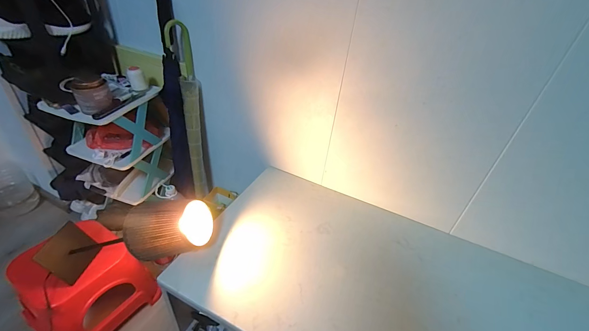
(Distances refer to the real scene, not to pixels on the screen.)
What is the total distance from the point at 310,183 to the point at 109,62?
83.4 cm

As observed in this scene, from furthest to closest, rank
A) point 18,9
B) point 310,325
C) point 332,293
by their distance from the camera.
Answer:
1. point 18,9
2. point 332,293
3. point 310,325

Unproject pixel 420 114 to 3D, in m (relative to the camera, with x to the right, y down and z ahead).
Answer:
(0.303, -0.122, 0.666)

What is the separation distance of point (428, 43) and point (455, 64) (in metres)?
0.07

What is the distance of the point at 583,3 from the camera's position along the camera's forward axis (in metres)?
0.45

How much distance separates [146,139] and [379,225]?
770 mm

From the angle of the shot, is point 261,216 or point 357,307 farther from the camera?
point 261,216

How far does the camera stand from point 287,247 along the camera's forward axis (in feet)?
2.34

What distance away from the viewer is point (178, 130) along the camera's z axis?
3.246 feet

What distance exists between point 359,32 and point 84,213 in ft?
4.04

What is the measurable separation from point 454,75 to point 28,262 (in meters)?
1.13

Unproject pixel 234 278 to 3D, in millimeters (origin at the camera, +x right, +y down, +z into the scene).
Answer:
(-135, 256, 627)

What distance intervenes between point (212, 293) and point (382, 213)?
520mm

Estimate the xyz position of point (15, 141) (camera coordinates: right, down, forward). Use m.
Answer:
(-1.136, -0.100, 1.130)

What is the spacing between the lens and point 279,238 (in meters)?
0.73

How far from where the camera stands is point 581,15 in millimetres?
461

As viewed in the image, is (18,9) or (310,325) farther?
(18,9)

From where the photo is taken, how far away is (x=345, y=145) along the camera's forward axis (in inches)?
31.81

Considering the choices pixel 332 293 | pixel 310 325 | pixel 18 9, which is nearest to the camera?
pixel 310 325

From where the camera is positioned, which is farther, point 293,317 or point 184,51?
point 184,51

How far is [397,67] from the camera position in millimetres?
645

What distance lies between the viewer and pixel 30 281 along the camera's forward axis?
705mm

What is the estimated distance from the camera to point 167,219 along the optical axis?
60.6cm
